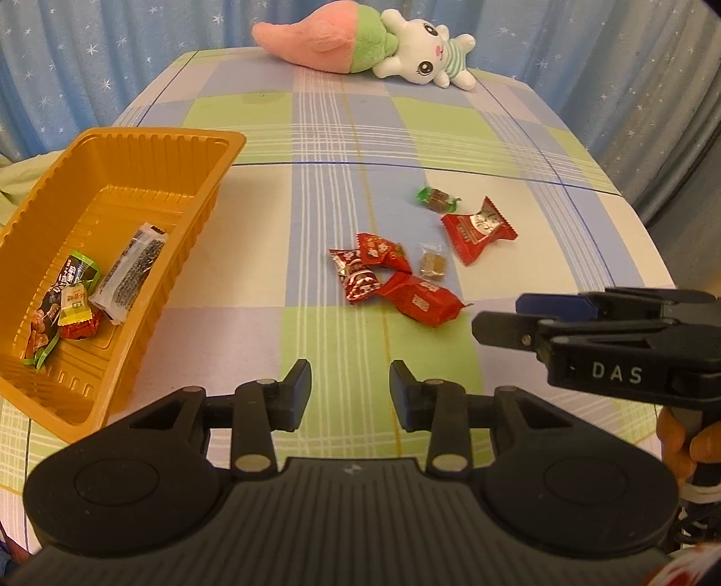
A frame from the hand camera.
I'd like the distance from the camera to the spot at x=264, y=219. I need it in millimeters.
Measured from the camera, the spot at x=264, y=219 is 297 millimeters away.
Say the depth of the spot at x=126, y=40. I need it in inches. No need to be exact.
In camera coordinates, the spot at x=126, y=40 has a depth of 20 inches.
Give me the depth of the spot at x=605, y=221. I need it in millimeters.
The spot at x=605, y=221 sits 371 millimeters from the camera.
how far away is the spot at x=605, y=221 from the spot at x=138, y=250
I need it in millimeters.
Straight-line distance, the spot at x=138, y=250 to the spot at x=605, y=221: 556 millimeters.
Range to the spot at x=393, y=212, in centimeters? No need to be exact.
The camera sees the spot at x=393, y=212 at a depth of 32 centimeters.
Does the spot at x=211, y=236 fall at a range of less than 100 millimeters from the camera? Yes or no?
No
